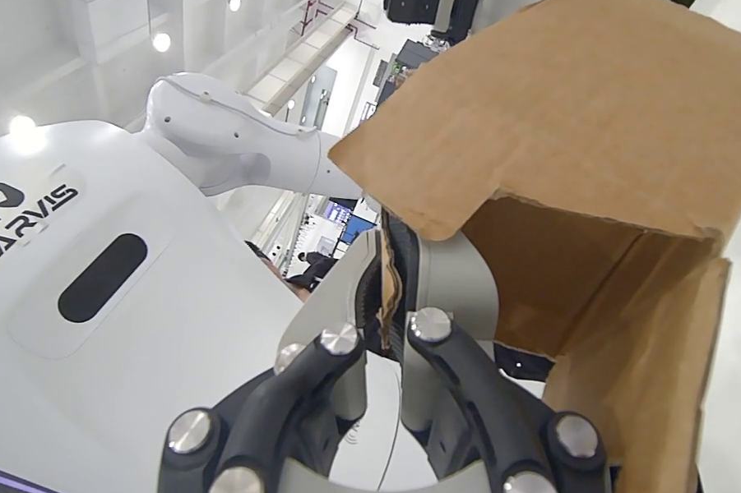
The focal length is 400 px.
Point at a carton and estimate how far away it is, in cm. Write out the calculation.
Location: (597, 137)
Opposite edges: (360, 184), (722, 299)
Size in the image = √((722 − 360)² + (299 − 184)²) = 380 px
Real size ≈ 8.6 cm
Depth = focal length × real size ÷ size in the image = 400 × 8.6 ÷ 380 = 9.1 cm
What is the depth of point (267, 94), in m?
5.49
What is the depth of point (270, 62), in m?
5.60
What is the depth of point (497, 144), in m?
0.10
